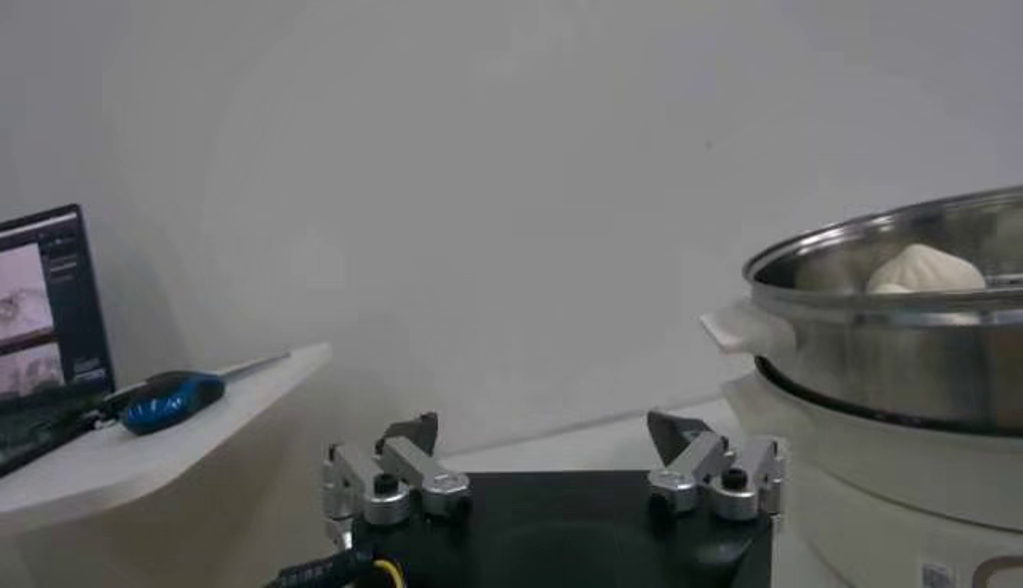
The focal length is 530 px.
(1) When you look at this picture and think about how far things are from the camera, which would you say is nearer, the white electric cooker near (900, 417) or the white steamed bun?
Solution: The white electric cooker
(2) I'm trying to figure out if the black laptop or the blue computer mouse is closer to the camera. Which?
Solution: The blue computer mouse
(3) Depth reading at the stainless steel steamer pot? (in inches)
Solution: About 10.0 in
